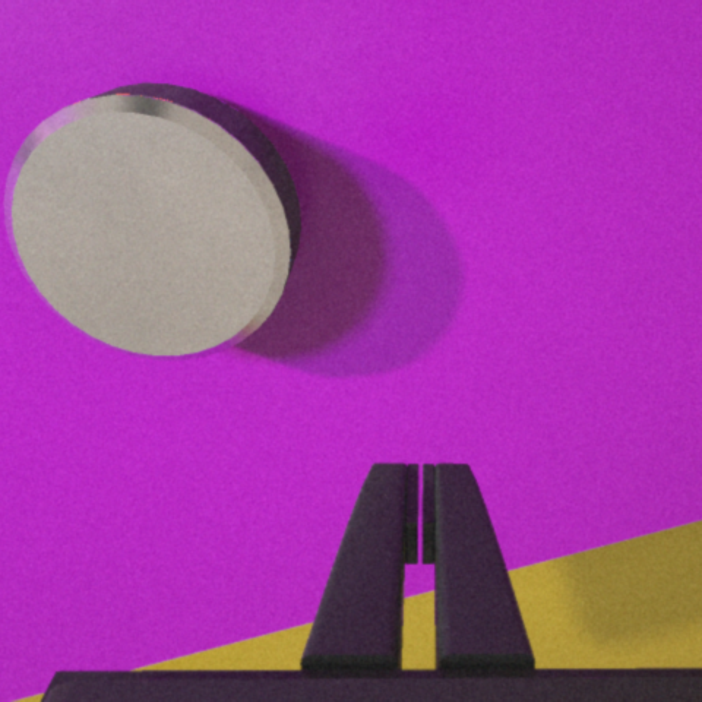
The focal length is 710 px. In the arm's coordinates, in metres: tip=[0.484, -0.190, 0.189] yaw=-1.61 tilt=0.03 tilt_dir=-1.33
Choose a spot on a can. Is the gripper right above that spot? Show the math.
Can: pixel (154, 220)
Spot straight below the gripper: (414, 253)
Offset right in the picture ≈ -0.078 m
Offset up in the picture ≈ 0.023 m
Picture right, in the arm's axes = (cos(yaw), sin(yaw)) = (cos(-1.61), sin(-1.61)) = (-0.039, -0.999)
Picture up, in the arm's axes = (-sin(yaw), cos(yaw)) = (0.999, -0.039)
Move = offset right · picture right + offset up · picture up = -0.078 · (-0.039, -0.999) + 0.023 · (0.999, -0.039) = (0.026, 0.077) m
Target = tip + move = (0.484, -0.190) + (0.026, 0.077) = (0.510, -0.113) m
Distance to move = √(0.026² + 0.077²) = 0.081 m
Lined up (within 0.02 m)? 0.081 ≥ 0.02, so no
